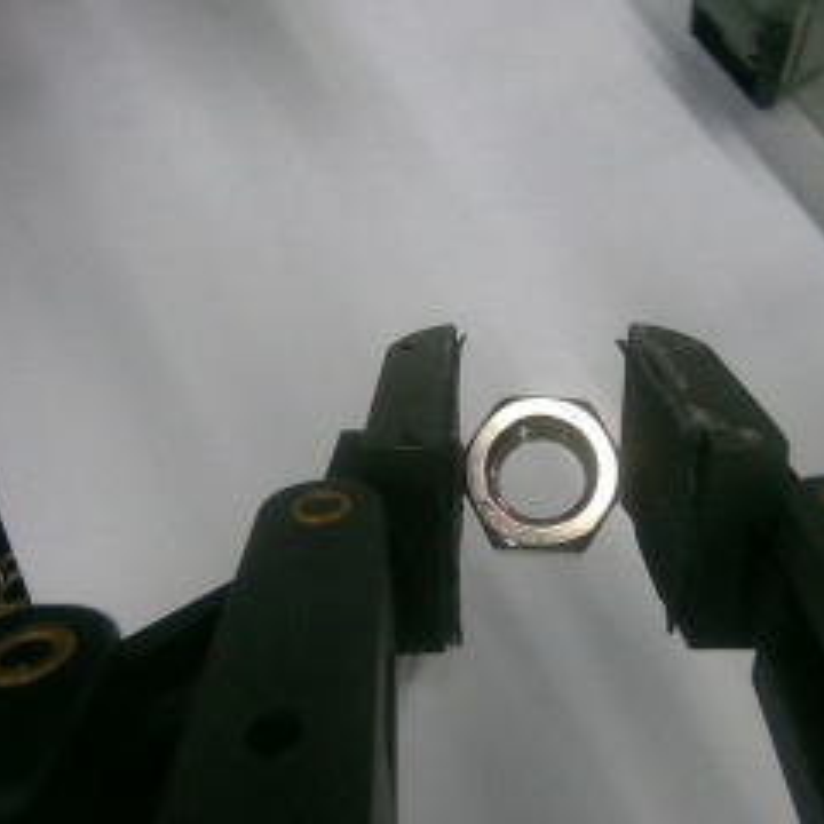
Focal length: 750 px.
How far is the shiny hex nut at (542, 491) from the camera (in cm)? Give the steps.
Physical span ≈ 1.7 cm
Opposite edges: (542, 399), (542, 547)
Apparent span = 547 − 399 = 148 px
Distance from the camera = focal length × physical span / apparent span = 750 × 1.7 / 148 = 8.6 cm
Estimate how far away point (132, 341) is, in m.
0.187
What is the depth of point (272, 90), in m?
0.197
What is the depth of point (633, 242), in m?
0.168
